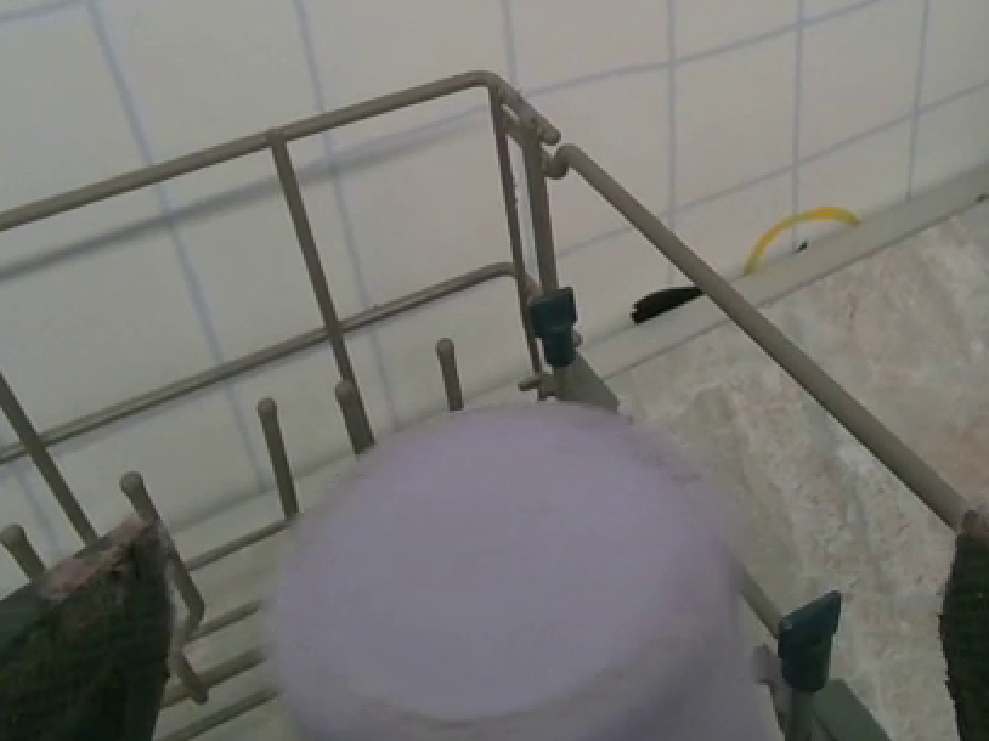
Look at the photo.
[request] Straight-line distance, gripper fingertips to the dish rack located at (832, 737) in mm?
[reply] 125 millimetres
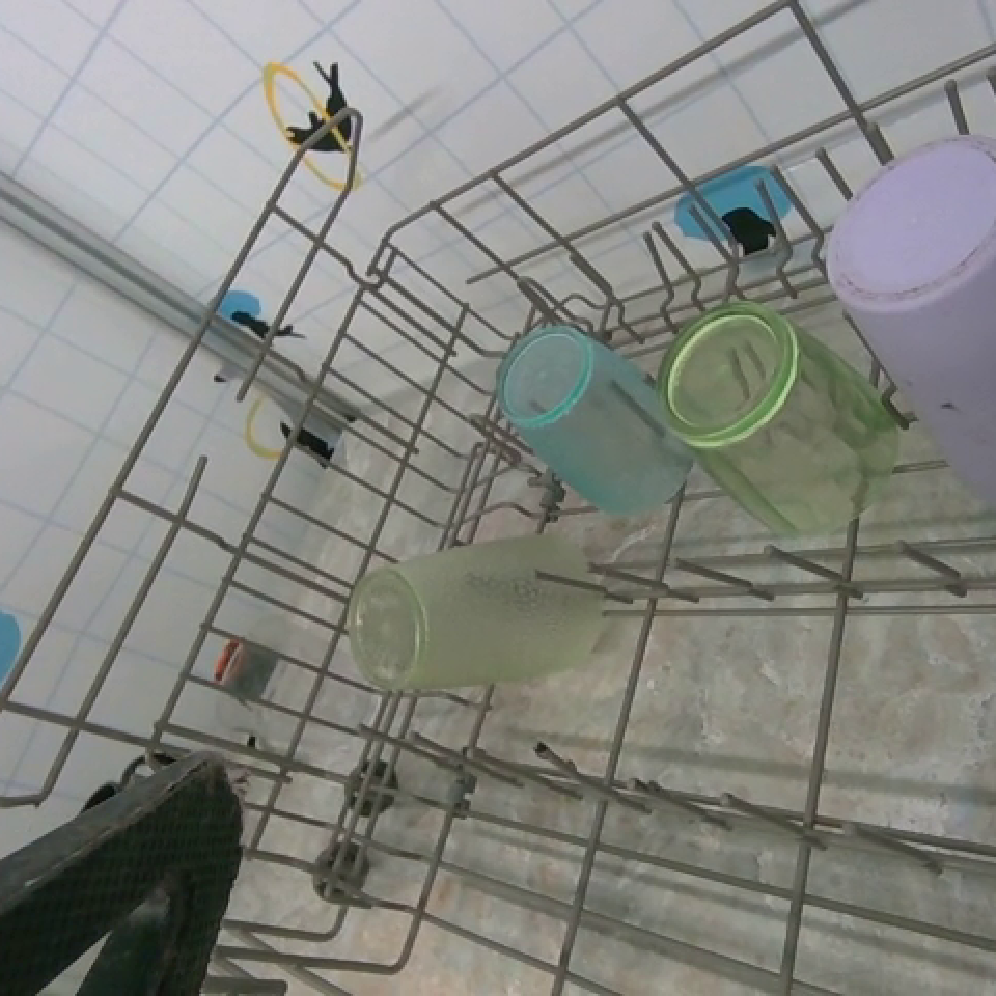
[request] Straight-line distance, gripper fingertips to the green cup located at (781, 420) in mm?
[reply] 236 millimetres
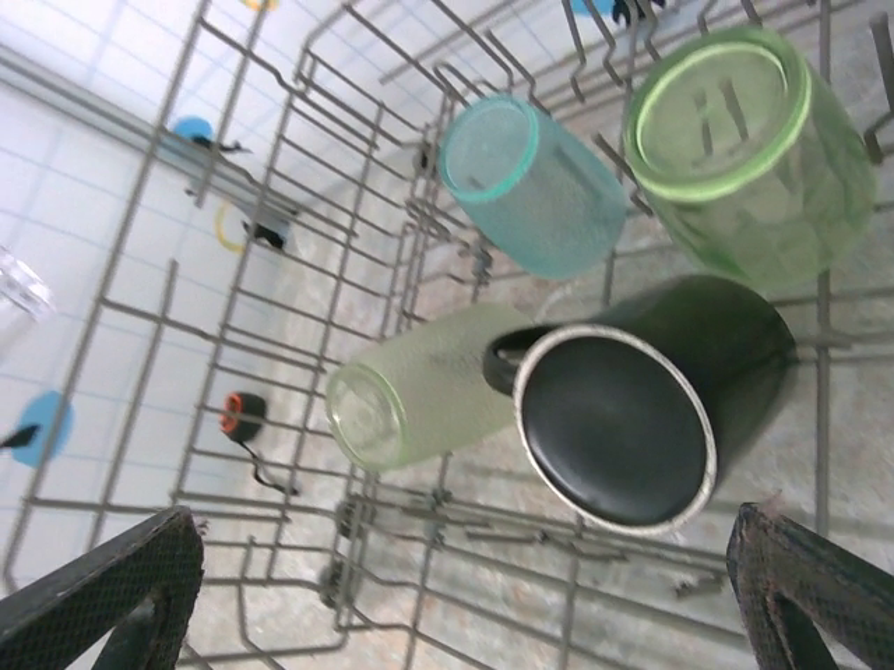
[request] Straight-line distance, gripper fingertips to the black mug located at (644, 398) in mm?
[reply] 109 millimetres
